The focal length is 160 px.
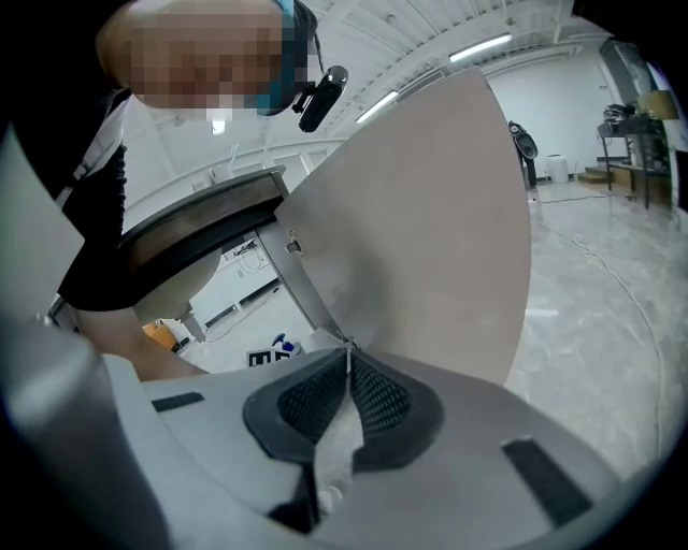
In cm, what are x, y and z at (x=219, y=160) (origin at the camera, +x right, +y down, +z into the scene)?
(-244.6, -206.7, 222.0)

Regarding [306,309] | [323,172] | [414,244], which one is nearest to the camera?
[414,244]

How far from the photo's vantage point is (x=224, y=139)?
1.98 metres

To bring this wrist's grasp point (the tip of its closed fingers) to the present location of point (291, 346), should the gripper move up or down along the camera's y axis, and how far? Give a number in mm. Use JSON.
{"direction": "down", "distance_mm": 172}

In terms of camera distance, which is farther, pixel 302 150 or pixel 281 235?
pixel 302 150

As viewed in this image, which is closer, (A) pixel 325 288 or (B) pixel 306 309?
(A) pixel 325 288

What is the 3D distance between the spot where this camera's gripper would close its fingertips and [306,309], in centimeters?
61.3

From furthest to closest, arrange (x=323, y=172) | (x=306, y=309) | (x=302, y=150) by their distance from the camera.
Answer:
(x=302, y=150) > (x=306, y=309) > (x=323, y=172)

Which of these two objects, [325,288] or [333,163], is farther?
[325,288]

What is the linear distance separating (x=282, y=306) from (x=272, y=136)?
3.53 m

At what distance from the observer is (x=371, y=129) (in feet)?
0.38

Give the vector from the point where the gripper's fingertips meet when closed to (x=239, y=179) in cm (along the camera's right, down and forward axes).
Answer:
(-20.1, -22.3, 14.1)

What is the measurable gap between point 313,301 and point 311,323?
0.965 ft

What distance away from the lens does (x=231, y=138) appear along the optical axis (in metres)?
2.07

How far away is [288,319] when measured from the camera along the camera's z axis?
139.1cm

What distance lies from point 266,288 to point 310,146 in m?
3.59

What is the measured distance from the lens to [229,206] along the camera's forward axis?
24.5 centimetres

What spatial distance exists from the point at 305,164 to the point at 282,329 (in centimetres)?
384.3

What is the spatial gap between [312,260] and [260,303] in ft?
7.65

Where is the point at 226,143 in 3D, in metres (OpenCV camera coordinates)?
(-2.290, -2.355, 2.110)

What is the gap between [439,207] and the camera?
11.7cm

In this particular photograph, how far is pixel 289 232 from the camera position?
0.31 meters

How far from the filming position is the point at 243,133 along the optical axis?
2.15 m

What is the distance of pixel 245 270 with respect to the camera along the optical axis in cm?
238.1

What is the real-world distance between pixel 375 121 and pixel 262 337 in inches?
62.88

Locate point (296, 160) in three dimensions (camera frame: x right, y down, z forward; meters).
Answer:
(-1.301, -2.655, 3.393)

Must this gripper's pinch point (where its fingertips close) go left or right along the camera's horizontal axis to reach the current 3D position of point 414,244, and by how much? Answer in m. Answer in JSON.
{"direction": "right", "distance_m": 0.069}
